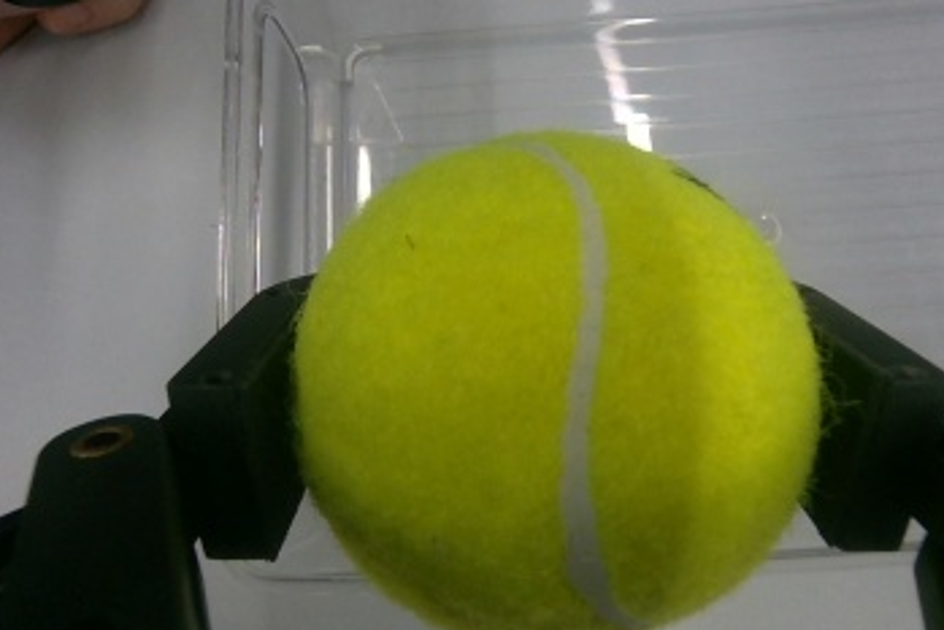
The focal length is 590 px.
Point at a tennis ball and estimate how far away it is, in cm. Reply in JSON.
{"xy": [558, 374], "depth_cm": 6.0}
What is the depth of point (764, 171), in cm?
19.4
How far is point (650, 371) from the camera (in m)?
0.061
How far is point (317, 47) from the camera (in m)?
0.208
